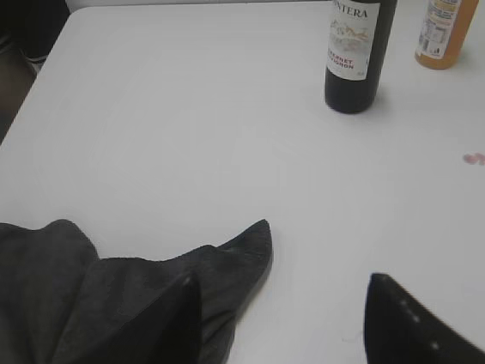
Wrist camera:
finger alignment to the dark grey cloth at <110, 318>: 11.7 cm left, then 11.1 cm down
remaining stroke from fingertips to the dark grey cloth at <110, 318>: 14.3 cm
